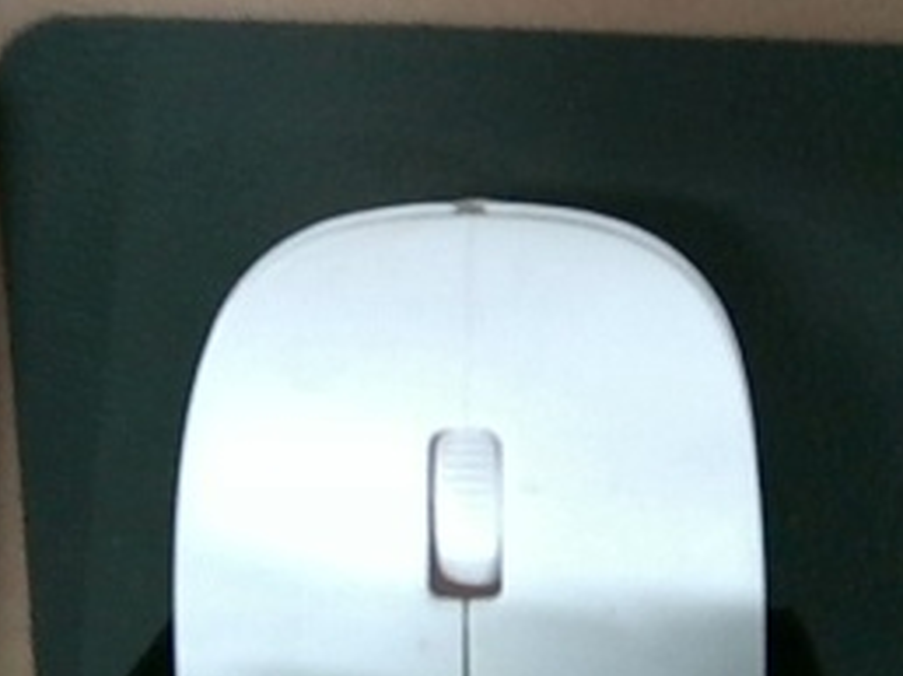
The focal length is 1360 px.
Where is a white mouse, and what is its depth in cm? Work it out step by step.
Position in the image: (470, 558)
Endpoints: (176, 618), (761, 618)
Size in the image = 761 - 176 = 585 px
Actual size ≈ 5.6 cm
Distance = focal length × actual size / size in the image = 1360 × 5.6 / 585 = 13.0 cm
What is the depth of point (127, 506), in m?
0.178
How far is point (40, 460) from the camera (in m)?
0.178
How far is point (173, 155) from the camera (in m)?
0.167
